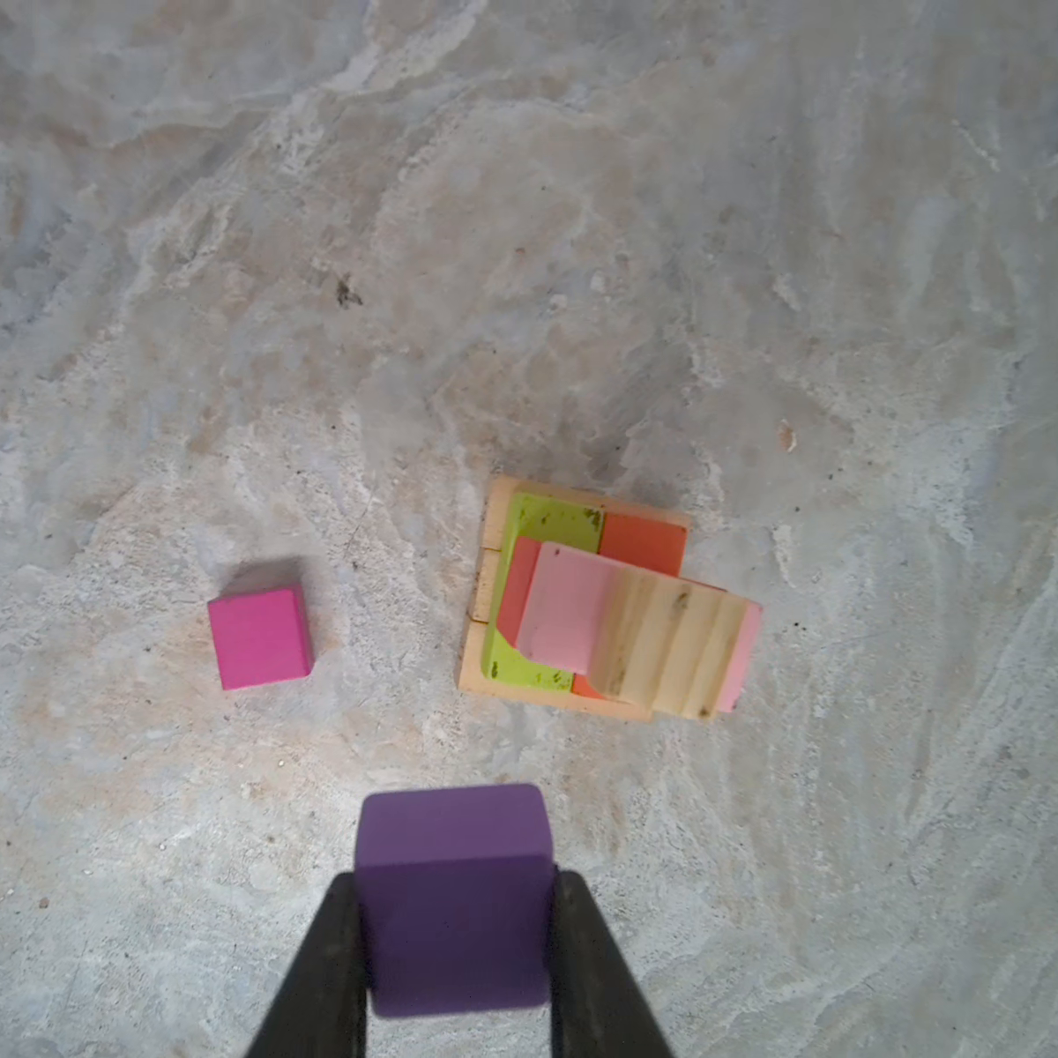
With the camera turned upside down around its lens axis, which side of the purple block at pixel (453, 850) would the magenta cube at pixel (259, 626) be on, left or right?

right

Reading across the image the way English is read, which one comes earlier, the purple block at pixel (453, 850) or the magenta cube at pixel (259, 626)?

the magenta cube

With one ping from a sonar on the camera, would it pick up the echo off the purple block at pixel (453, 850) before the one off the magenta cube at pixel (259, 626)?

yes

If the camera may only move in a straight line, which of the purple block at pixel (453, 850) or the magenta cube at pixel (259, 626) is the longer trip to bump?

the magenta cube

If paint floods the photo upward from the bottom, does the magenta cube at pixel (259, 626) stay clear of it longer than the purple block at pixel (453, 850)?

yes

